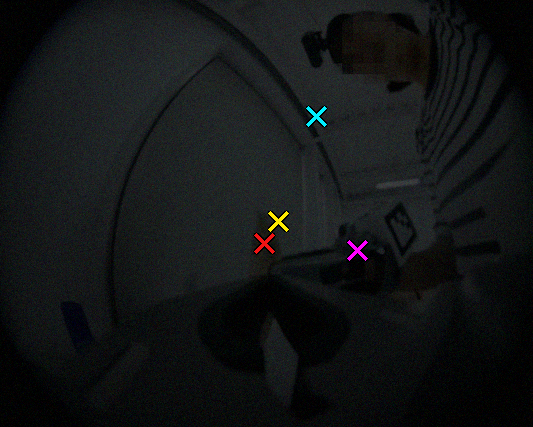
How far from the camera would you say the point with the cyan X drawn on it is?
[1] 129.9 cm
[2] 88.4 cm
[1] 129.9 cm
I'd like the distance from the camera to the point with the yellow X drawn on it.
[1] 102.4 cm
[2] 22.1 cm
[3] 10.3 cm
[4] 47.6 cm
[1] 102.4 cm
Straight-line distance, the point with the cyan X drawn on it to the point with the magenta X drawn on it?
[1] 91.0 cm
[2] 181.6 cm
[2] 181.6 cm
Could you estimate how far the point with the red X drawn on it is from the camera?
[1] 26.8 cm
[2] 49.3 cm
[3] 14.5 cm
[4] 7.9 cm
[3] 14.5 cm
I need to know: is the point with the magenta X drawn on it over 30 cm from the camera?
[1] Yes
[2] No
[2] No
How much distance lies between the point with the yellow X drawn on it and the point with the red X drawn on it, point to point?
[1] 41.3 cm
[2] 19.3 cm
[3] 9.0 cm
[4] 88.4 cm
[4] 88.4 cm
